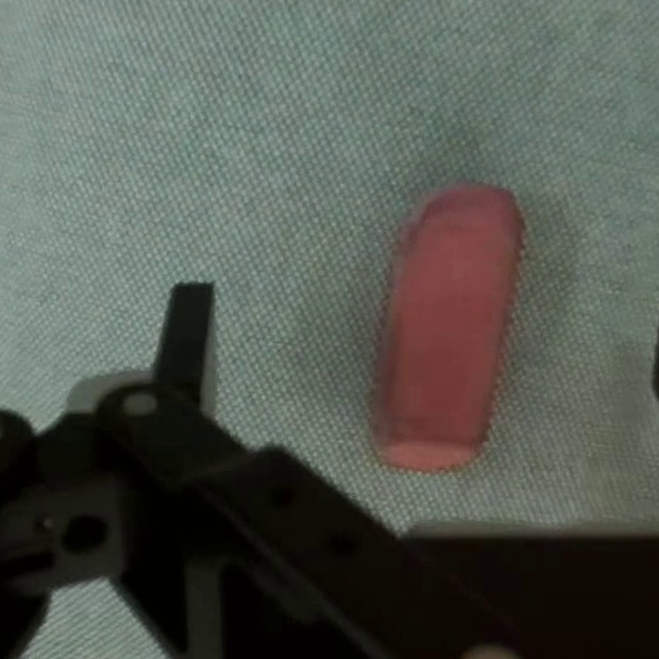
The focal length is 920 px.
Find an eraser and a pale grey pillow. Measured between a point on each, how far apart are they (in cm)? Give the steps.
Eraser: at (450, 327), depth ~ 17.6 cm
Pale grey pillow: at (162, 21), depth ~ 17.5 cm
Difference in the image plane ~ 8.0 cm
Depth difference = 17.6 - 17.5 = 0.1 cm
Distance = sqrt(difference in the image plane**2 + depth difference**2) = sqrt(8.0**2 + 0.1**2) = 8.0 cm
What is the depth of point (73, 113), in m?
0.183
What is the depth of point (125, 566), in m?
0.118
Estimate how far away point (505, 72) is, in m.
0.173
